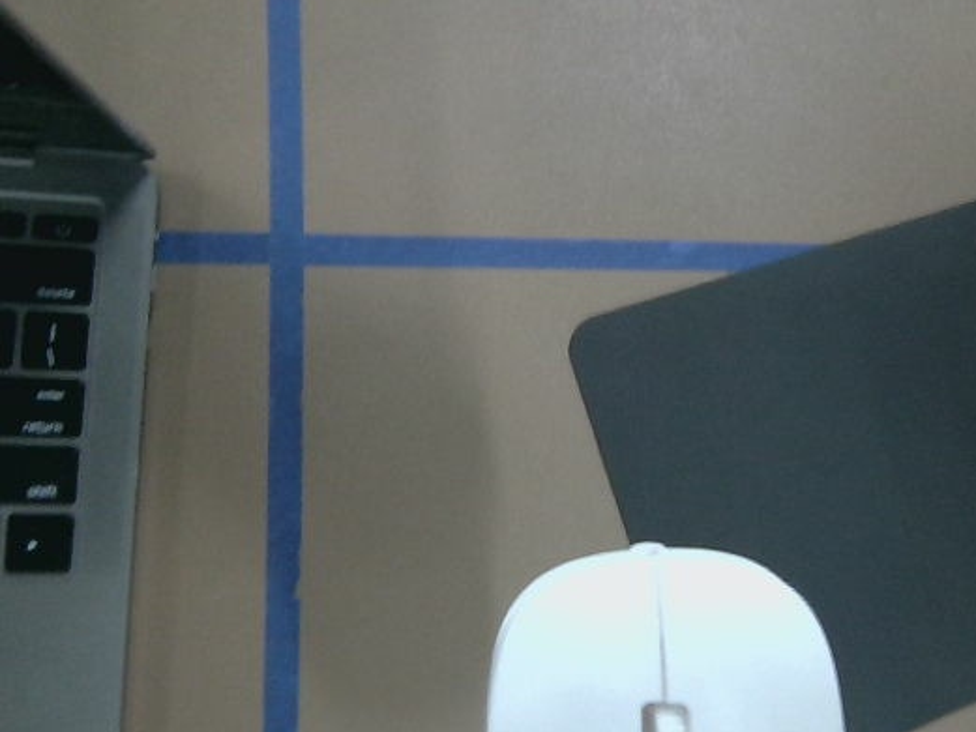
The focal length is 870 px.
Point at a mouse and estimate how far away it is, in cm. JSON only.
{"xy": [639, 652], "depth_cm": 14.2}
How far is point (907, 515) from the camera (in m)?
0.302
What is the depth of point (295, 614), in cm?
26.2
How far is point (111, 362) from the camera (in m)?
0.251
